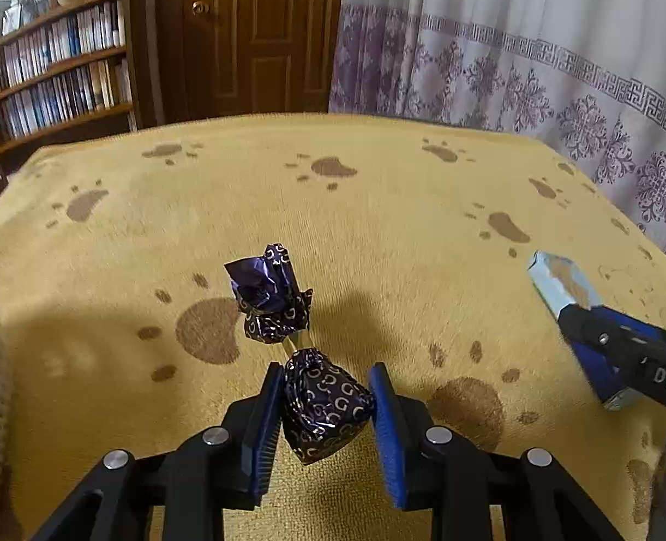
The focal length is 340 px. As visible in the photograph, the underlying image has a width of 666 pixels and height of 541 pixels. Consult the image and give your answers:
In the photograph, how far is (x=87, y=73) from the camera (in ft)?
3.024

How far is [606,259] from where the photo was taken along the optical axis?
257mm

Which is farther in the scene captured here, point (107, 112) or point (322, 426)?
point (107, 112)

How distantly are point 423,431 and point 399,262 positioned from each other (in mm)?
149

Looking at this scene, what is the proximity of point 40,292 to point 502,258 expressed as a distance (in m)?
0.329

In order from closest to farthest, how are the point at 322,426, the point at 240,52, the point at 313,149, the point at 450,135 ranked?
the point at 322,426 < the point at 313,149 < the point at 450,135 < the point at 240,52

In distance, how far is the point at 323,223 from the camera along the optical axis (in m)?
0.239

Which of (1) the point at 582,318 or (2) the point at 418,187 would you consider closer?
(1) the point at 582,318

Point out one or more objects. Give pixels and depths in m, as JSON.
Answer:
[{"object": "purple foil-wrapped candy", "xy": [323, 407], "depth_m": 0.099}]

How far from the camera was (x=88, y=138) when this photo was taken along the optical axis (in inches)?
47.08

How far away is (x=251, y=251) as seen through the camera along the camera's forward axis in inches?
8.28

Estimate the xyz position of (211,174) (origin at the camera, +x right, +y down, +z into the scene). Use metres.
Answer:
(-0.107, -0.086, 0.276)

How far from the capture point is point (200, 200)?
0.800ft

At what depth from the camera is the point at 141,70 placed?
3.446ft

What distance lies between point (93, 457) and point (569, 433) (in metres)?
0.241

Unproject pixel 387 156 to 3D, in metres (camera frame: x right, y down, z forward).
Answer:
(0.057, -0.119, 0.334)

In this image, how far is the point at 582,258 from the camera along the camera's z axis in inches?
9.87

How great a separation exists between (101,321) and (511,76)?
2.884 ft
